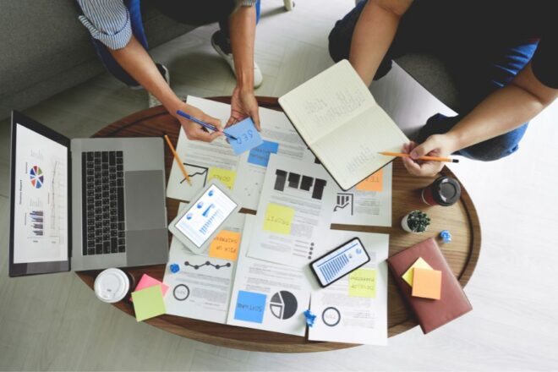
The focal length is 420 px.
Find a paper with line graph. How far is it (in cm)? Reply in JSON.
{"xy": [203, 276], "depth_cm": 95.1}
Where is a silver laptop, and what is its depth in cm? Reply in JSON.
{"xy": [84, 201], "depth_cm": 96.6}
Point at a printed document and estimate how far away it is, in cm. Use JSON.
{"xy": [268, 292], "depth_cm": 94.7}
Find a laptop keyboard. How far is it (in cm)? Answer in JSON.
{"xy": [103, 203], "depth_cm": 96.6}
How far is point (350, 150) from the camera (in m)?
0.923
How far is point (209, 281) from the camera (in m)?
0.949
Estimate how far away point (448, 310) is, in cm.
92.2
